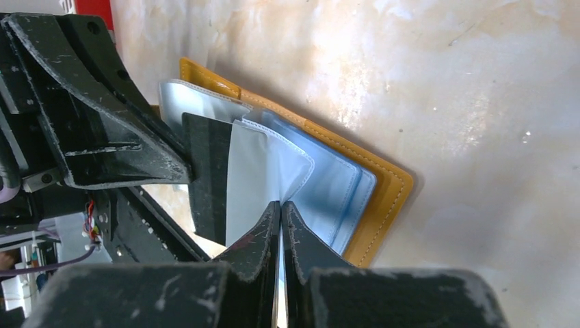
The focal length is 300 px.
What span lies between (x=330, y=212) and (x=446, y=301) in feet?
0.362

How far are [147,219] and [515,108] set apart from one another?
0.341 meters

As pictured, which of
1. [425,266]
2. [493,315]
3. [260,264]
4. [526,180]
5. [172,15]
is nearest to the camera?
[493,315]

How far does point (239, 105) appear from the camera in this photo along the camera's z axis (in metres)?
0.155

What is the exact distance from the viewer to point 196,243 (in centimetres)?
26.0

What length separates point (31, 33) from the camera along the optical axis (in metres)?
0.153

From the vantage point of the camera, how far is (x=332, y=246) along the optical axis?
14.4 centimetres

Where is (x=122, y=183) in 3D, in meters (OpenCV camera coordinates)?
(-0.103, 0.011, 0.180)

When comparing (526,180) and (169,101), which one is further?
(169,101)

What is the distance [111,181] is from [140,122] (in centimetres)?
4.4

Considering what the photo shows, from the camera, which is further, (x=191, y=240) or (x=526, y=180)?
(x=191, y=240)

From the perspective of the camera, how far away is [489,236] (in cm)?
10.8

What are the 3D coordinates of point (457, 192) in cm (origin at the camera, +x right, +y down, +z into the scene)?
(6.4, 1.0, 11.3)

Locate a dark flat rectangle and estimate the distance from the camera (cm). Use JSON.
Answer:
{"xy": [205, 170], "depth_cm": 16.9}

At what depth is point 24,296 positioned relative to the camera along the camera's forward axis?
3.378 ft

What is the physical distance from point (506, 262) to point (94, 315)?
0.410 ft

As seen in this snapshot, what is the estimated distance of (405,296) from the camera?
3.1 centimetres

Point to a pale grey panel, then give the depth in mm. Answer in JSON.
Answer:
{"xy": [263, 170], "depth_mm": 152}

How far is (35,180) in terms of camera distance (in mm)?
174
